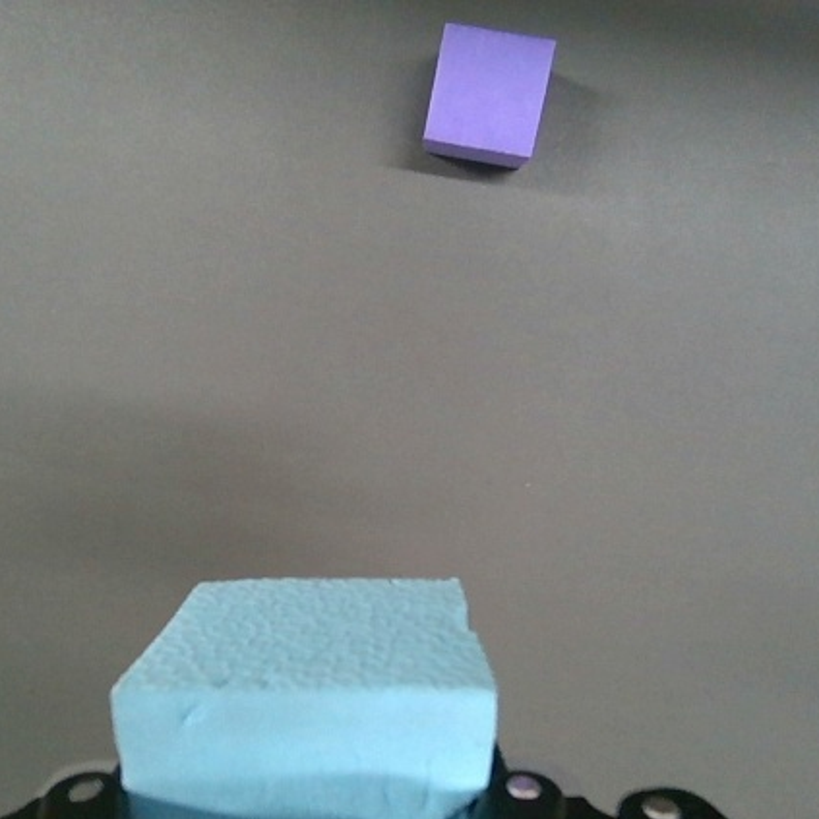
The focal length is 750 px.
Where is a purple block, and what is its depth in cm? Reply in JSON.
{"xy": [492, 76], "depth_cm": 40.6}
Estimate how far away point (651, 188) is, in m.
0.463
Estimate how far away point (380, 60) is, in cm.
45.8
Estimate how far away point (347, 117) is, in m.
0.468
